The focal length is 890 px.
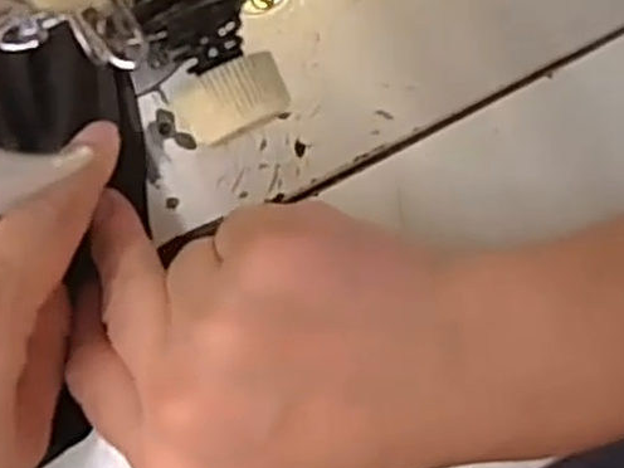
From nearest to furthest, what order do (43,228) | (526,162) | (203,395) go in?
(203,395)
(43,228)
(526,162)

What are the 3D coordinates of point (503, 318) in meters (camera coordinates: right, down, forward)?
(0.050, 0.021, 0.231)

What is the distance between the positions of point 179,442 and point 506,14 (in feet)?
0.551

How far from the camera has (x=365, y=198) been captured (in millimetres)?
293

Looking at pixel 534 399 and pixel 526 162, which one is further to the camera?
pixel 526 162

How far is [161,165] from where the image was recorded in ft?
0.969

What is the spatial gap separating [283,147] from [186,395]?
0.335ft

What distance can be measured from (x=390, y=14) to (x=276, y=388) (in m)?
0.133

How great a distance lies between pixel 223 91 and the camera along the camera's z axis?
162mm

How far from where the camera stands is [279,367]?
22.0 cm

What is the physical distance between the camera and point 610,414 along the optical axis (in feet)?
0.767

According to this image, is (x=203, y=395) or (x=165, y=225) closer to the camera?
(x=203, y=395)

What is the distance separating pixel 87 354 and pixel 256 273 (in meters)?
0.065

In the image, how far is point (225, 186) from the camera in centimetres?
29.5

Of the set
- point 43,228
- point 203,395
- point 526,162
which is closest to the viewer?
point 203,395

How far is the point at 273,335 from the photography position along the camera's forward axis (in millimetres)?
219

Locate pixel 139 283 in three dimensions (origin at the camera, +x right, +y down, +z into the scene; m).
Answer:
(-0.046, 0.012, 0.249)

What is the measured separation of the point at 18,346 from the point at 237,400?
0.189 feet

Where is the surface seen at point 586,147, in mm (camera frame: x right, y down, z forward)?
(91, -28, 286)

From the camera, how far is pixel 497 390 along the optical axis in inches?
9.15

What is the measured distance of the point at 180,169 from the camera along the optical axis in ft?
0.968

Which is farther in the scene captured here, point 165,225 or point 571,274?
point 165,225

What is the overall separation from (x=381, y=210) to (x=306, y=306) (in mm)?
81
